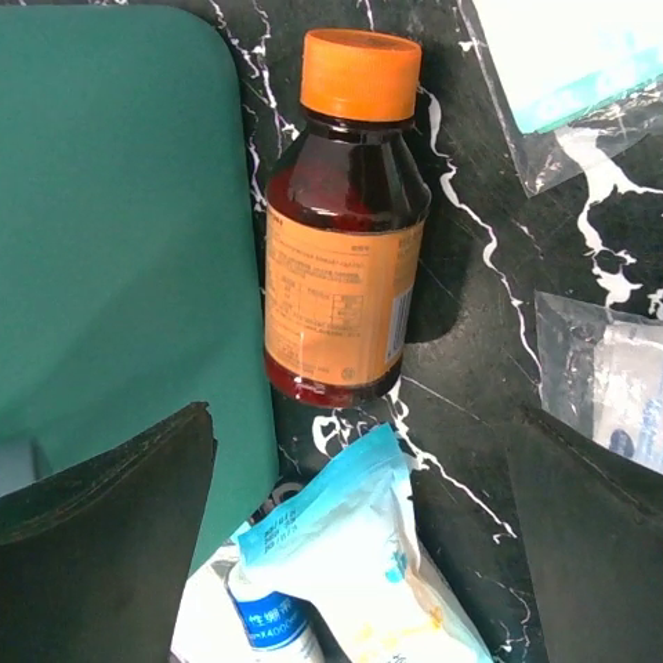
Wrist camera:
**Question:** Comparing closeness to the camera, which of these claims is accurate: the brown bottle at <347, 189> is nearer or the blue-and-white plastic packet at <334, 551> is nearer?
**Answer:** The brown bottle is nearer.

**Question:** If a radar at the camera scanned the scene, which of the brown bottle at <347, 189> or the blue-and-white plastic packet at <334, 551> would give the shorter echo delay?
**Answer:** The brown bottle.

